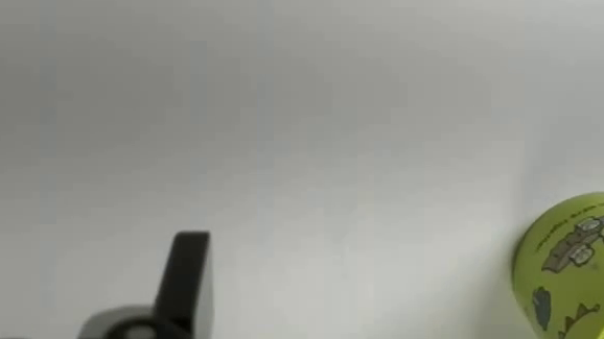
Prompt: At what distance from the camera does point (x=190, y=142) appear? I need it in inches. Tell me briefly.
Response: I'd say 14.2 inches.

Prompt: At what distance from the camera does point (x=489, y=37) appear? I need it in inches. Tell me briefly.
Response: I'd say 13.9 inches.

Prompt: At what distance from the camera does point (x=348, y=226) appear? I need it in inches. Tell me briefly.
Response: I'd say 14.8 inches.

